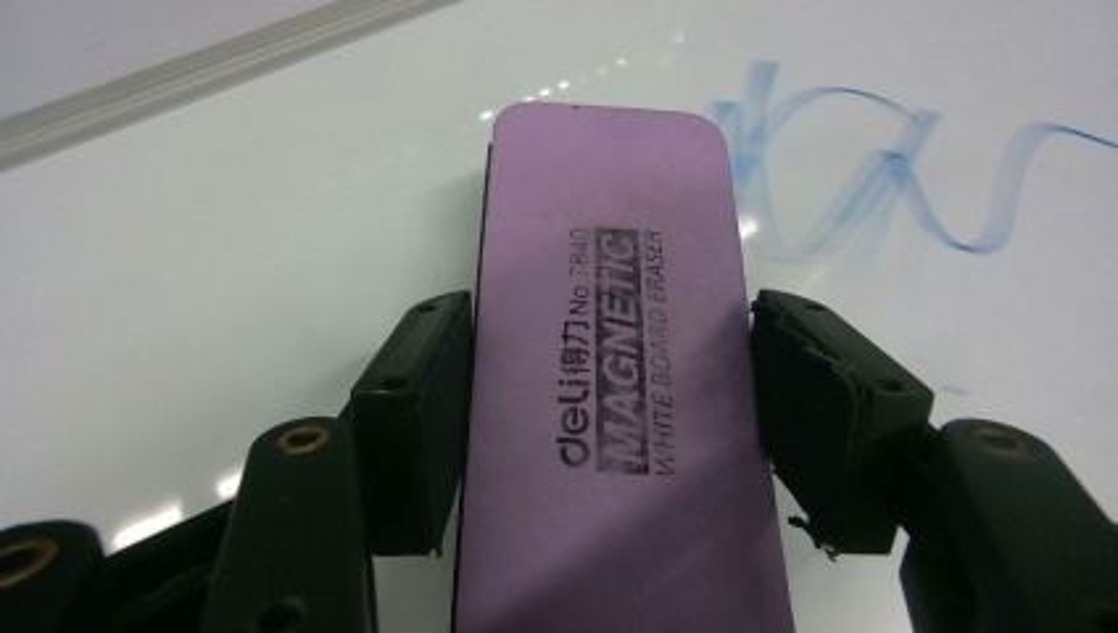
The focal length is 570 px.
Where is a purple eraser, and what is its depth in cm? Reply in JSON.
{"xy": [618, 542], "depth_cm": 7.8}
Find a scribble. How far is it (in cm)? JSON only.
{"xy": [882, 185], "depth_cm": 15.3}
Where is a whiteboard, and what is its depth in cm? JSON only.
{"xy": [228, 241], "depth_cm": 14.5}
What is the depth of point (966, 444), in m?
0.063
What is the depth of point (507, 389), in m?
0.086
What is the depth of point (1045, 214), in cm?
15.0
